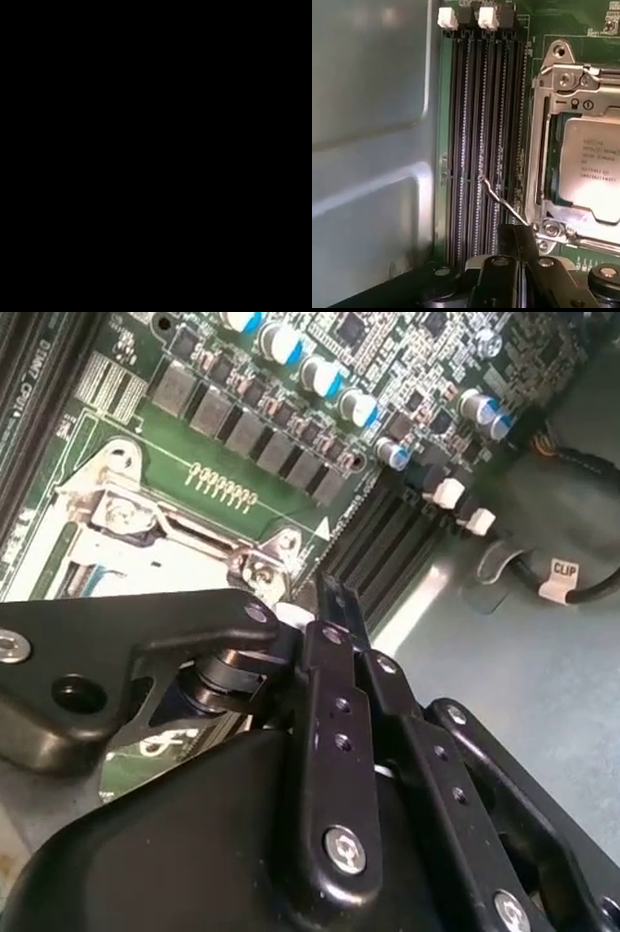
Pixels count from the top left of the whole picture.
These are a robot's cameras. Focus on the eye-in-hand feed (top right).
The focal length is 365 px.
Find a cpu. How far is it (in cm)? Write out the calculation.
Location: (613, 170)
Endpoints: (608, 220), (617, 123)
Span in pixels = sqrt((617 - 608)^2 + (220 - 123)^2) = 97 px
Actual span ≈ 4.3 cm
Depth = focal length * actual span / span in pixels = 365 * 4.3 / 97 = 16.2 cm
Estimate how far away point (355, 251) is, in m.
0.16
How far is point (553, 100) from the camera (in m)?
0.16
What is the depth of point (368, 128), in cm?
15.1
